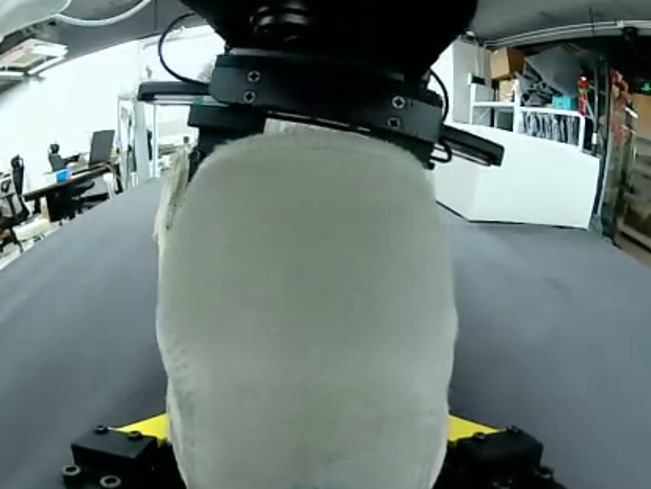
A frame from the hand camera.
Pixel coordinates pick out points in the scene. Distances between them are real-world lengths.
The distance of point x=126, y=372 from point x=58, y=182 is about 1.836 m.
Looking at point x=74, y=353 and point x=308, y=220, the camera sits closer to point x=308, y=220.
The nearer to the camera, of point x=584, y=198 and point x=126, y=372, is point x=126, y=372.
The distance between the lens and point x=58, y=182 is 1.343 m.
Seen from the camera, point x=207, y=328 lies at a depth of 0.058 m.
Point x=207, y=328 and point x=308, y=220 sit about 0.028 m from each other.
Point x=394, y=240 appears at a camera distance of 0.064 m.
